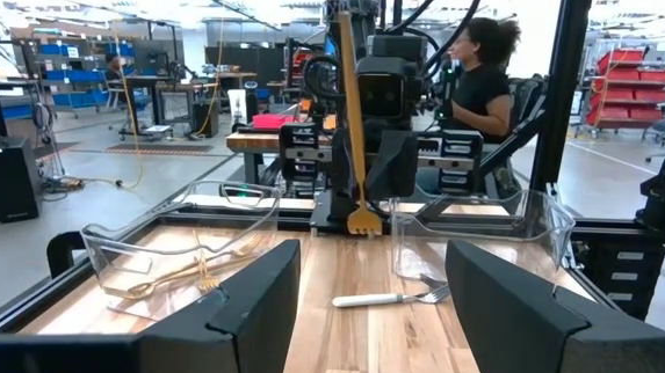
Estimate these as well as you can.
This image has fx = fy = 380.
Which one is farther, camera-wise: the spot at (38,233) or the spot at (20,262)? the spot at (38,233)
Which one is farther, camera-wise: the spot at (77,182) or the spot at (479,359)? the spot at (77,182)
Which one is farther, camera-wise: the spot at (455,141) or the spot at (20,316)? the spot at (20,316)
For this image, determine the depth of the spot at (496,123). 5.3 feet
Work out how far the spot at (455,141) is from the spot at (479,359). 0.9 feet
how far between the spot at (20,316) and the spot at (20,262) 8.0 feet
